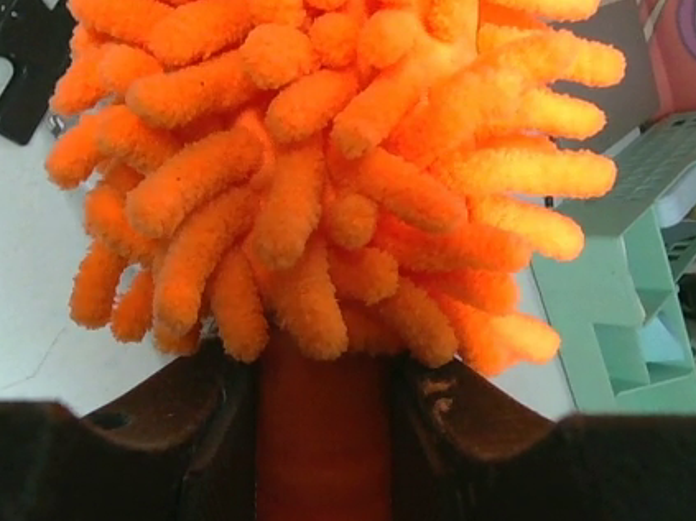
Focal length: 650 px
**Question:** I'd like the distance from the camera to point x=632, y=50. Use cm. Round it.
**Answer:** 70 centimetres

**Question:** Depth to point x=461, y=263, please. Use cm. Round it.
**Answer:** 10 centimetres

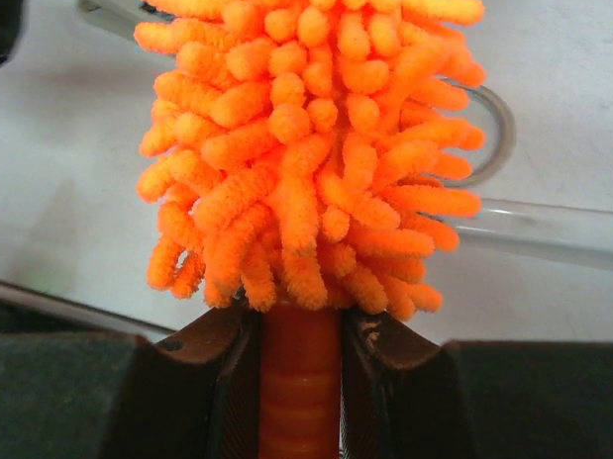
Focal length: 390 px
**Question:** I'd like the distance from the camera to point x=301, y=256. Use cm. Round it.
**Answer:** 9 centimetres

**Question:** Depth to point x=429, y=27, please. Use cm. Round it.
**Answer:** 10 centimetres

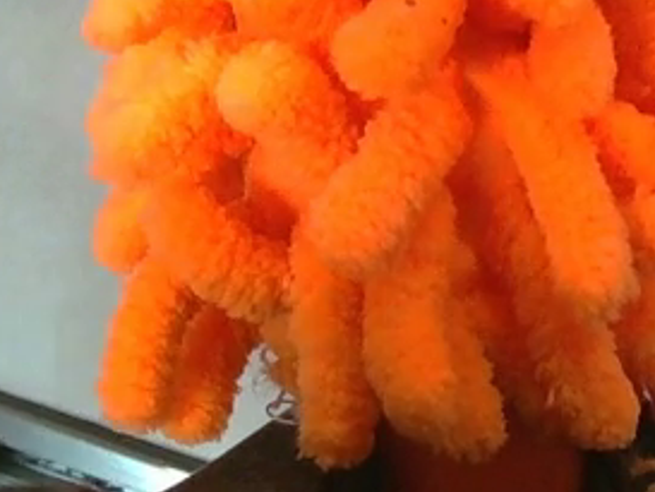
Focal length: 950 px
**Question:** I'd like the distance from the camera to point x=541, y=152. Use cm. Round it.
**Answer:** 9 centimetres

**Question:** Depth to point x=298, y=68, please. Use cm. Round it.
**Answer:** 9 centimetres

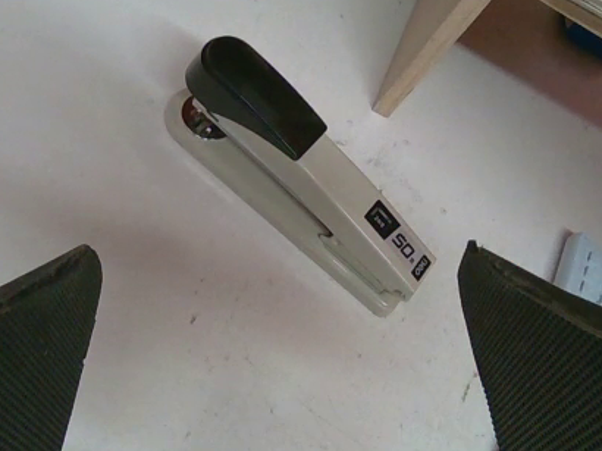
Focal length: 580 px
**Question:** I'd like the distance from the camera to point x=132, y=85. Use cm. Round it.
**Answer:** 29 centimetres

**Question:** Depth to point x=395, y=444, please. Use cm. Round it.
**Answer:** 27 centimetres

